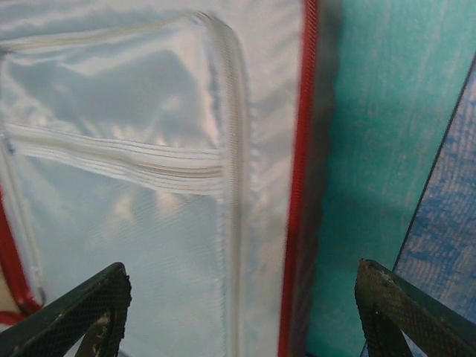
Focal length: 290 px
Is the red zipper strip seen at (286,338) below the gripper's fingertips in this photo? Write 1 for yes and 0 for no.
1
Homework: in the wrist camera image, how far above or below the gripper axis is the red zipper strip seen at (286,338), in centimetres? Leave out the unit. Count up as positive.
-11.7
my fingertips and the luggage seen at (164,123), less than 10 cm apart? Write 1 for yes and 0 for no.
0
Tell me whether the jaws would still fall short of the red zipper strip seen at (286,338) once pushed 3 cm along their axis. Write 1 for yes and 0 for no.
1
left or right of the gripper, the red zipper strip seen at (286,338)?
right
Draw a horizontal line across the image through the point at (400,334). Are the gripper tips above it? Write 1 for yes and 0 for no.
1
